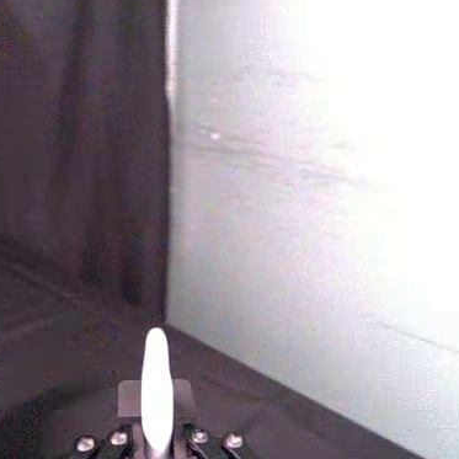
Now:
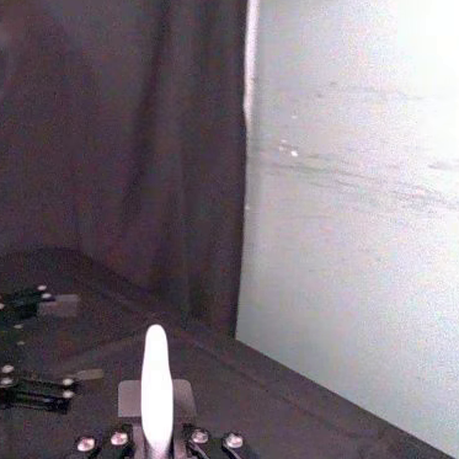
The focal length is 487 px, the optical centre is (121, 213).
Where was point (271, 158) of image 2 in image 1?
[194, 141]
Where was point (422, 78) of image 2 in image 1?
[326, 61]
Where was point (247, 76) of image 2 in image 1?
[170, 60]
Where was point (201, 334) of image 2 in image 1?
[115, 311]
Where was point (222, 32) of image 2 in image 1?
[143, 16]
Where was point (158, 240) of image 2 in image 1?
[86, 224]
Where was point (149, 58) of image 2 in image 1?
[71, 41]
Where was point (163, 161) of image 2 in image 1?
[88, 145]
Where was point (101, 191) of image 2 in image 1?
[27, 175]
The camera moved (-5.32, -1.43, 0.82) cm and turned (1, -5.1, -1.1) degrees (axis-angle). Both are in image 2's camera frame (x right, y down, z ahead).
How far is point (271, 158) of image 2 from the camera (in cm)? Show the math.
Match in image 1: (194, 141)
Lens distortion: small
With the camera's turn undone = (194, 141) rotated by (-1, 5.1, 1.1) degrees = (240, 150)
Disparity in x = 240 - 271 = -31 px
Pixels from centre = 240 - 121 = 119 px
Depth = (focal length * move right - pixels from centre * move ahead) / disparity = (487 * (-5.32) - 119 * 0.82) / (-31) = (-2590.84 - 97.58) / (-31) = -2688.42 / (-31) = 86.7 cm
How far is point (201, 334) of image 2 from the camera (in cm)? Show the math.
Match in image 1: (115, 311)
Lens distortion: small
With the camera's turn undone = (115, 311) rotated by (-1, 5.1, 1.1) degrees = (157, 320)
Disparity in x = 157 - 201 = -44 px
Pixels from centre = 157 - 121 = 36 px
Depth = (focal length * move right - pixels from centre * move ahead) / disparity = (487 * (-5.32) - 36 * 0.82) / (-44) = (-2590.84 - 29.52) / (-44) = -2620.36 / (-44) = 59.6 cm
